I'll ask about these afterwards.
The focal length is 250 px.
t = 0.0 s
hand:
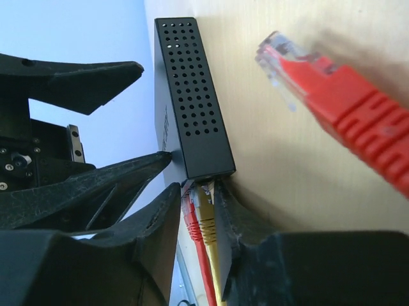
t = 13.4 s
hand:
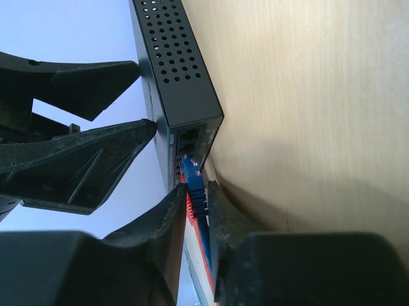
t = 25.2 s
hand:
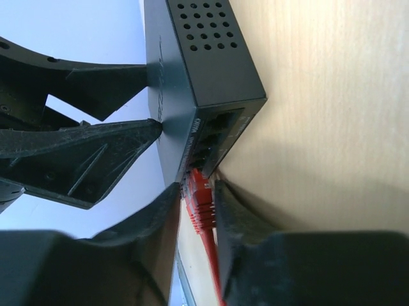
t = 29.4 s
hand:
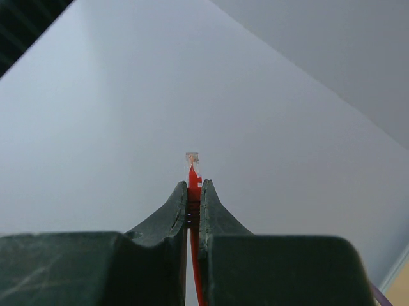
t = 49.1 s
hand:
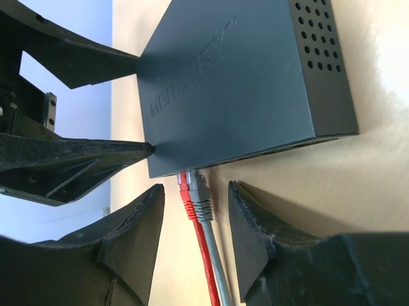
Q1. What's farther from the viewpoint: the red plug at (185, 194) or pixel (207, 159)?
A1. red plug at (185, 194)

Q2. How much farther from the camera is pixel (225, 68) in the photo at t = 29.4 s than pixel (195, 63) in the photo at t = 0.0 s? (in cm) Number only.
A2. 41.7

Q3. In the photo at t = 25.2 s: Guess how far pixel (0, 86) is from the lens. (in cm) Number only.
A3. 18.1

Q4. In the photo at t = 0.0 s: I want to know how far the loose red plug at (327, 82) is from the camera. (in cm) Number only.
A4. 4.5

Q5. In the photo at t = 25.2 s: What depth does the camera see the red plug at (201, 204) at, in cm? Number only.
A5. 15.2

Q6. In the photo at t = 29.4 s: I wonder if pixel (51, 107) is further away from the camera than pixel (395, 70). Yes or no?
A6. yes

